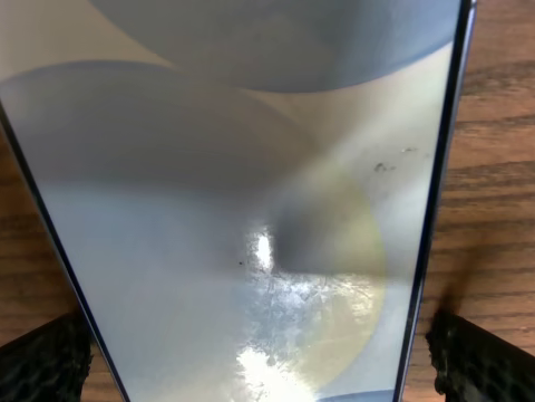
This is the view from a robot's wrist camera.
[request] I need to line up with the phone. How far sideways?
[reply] 0.5 centimeters left
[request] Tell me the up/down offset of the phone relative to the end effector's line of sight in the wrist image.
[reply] 5.7 centimeters up
